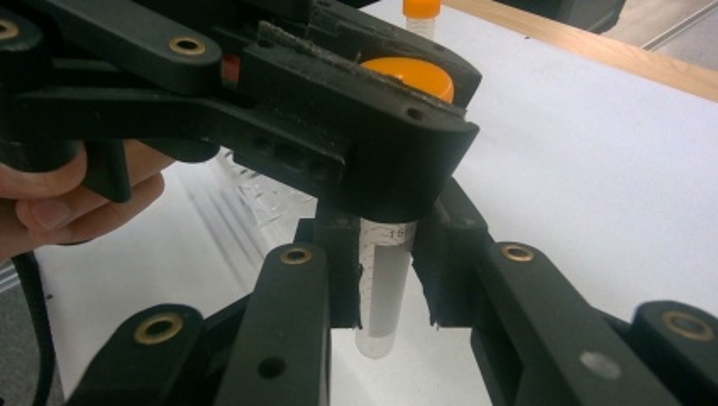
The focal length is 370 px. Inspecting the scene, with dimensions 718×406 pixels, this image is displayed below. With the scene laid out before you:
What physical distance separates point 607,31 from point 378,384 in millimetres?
2073

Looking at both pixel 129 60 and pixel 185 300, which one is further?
pixel 185 300

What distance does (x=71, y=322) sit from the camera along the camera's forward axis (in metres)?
0.214

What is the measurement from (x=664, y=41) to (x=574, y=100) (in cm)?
202.0

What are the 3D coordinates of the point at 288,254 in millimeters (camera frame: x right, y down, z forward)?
(-14, 10, 74)

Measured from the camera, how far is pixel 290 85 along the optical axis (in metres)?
0.069

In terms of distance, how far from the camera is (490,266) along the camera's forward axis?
73 mm

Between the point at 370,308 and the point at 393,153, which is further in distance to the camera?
the point at 370,308

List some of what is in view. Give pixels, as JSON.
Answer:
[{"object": "cap", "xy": [410, 76]}]

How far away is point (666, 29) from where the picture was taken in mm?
1817

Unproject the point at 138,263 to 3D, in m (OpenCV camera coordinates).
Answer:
(-0.144, 0.039, 0.238)

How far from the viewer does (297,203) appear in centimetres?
23.5

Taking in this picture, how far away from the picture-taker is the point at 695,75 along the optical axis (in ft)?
1.235

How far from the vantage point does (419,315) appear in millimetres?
205

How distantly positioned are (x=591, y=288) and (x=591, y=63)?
0.267 meters

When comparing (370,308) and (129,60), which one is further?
(370,308)

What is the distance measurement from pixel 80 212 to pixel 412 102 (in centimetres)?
10.8

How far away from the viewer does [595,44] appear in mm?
430
